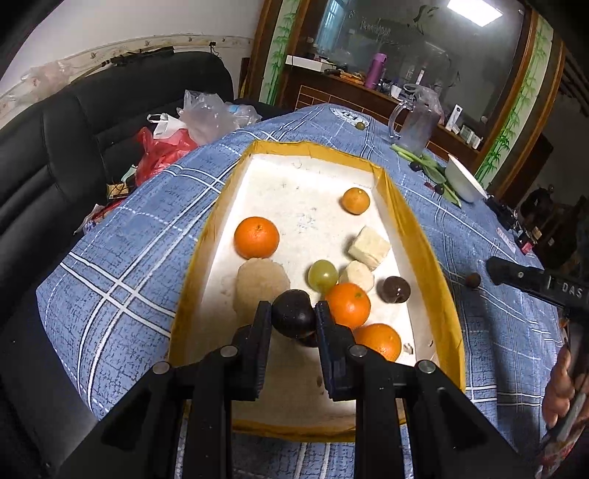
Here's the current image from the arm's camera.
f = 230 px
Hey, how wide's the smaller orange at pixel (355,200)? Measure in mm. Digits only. 33
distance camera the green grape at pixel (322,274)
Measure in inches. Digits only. 6.8
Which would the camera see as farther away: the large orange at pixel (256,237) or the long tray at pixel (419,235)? long tray
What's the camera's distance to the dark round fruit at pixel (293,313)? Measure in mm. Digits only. 112
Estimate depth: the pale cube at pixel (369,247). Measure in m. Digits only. 0.195
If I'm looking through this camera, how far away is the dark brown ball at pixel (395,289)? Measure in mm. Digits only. 182
